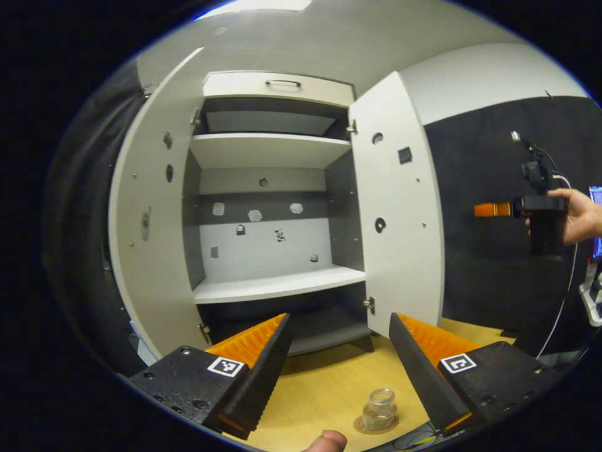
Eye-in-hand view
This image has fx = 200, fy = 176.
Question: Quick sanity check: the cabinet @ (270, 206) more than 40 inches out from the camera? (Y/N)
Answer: N.

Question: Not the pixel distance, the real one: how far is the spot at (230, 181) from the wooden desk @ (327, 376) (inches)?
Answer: I get 30.7 inches.

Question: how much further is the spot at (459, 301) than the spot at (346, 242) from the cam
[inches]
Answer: Around 9.5 inches deeper.

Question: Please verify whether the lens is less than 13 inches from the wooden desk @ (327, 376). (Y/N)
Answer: N.

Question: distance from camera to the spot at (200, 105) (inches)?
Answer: Around 15.8 inches.

